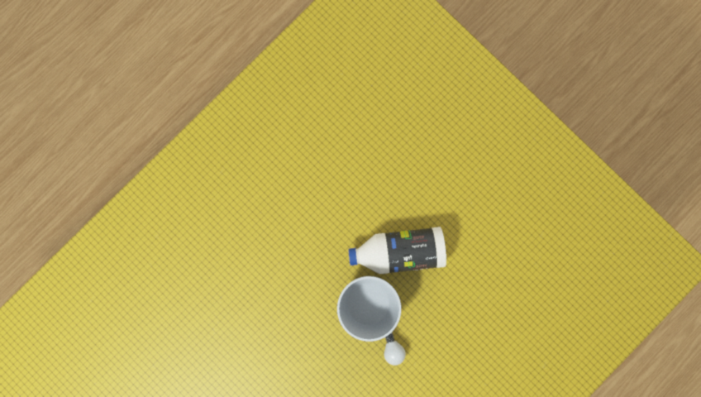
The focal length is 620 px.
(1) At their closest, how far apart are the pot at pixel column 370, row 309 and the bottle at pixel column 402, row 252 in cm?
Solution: 0.8 centimeters
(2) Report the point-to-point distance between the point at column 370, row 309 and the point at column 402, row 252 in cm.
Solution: 13.2 centimeters
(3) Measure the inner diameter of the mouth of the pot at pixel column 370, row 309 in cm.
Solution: 9.9 centimeters
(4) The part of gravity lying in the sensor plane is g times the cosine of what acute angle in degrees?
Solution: 86 degrees
